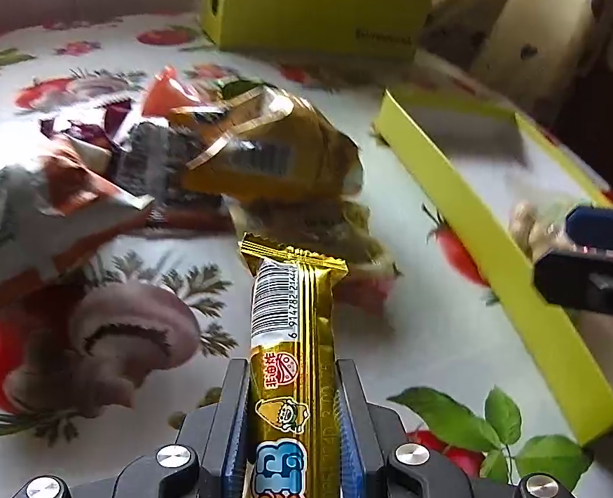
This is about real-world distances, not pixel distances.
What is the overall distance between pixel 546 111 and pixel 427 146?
881mm

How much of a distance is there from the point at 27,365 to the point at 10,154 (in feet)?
0.551

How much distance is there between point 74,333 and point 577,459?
23.8cm

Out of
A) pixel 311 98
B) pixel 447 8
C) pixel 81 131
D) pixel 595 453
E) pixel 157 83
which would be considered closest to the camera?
pixel 595 453

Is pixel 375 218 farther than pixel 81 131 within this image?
Yes

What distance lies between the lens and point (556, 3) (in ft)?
2.377

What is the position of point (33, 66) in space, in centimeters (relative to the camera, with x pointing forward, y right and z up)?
(34.3, -27.2, 18.9)

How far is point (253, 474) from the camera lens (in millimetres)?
88

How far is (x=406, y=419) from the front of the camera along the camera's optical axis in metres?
0.164

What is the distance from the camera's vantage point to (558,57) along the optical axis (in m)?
0.812

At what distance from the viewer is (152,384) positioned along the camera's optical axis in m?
0.152

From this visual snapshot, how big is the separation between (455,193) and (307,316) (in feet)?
0.564

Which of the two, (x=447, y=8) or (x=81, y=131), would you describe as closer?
(x=81, y=131)

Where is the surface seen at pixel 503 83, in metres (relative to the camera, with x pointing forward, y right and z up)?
(0.887, 0.464, 0.390)

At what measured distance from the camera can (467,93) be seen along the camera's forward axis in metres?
0.491

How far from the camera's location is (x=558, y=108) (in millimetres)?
918

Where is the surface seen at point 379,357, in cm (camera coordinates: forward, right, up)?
(18.4, 3.2, -4.8)

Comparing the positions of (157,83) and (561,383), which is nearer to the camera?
(561,383)

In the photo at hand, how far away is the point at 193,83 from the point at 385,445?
13.63 inches

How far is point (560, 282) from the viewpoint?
0.119 metres

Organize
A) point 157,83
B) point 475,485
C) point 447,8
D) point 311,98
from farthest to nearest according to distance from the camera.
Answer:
1. point 447,8
2. point 311,98
3. point 157,83
4. point 475,485

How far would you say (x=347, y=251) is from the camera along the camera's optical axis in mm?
199

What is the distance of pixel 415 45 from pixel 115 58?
0.380m
